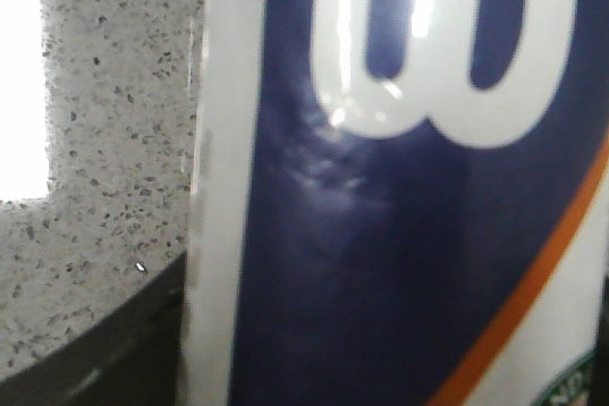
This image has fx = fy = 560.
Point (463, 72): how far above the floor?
141 mm
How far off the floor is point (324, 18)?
138 mm
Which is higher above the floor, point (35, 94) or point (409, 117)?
point (409, 117)
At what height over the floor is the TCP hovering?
89 mm
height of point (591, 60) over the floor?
140 mm
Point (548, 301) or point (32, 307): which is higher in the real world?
point (548, 301)
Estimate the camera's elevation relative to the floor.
198 mm
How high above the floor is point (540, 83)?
139 mm
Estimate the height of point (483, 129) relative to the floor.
140 mm
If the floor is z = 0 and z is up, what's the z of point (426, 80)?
140 mm
